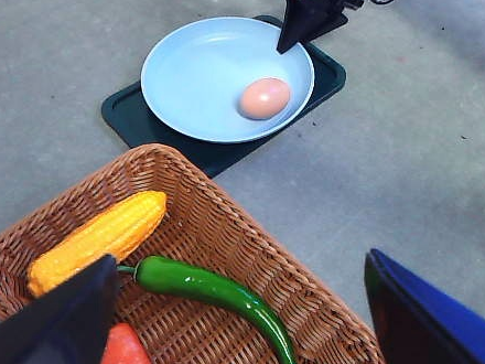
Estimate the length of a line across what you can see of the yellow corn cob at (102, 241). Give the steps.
Physical span ≈ 13.6 cm
Endpoints: (29, 291), (166, 199)
Apparent span = √((166 - 29)² + (291 - 199)²) = 165 px
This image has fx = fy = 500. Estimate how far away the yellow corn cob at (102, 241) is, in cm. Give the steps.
Depth = focal length · physical span / apparent span = 500 · 13.6 / 165 = 41.2 cm
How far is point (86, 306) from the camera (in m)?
0.102
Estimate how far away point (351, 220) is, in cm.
50.5
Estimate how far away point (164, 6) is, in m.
0.712
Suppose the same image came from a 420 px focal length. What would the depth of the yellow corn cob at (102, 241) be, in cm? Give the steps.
Depth = focal length · physical span / apparent span = 420 · 13.6 / 165 = 34.6 cm
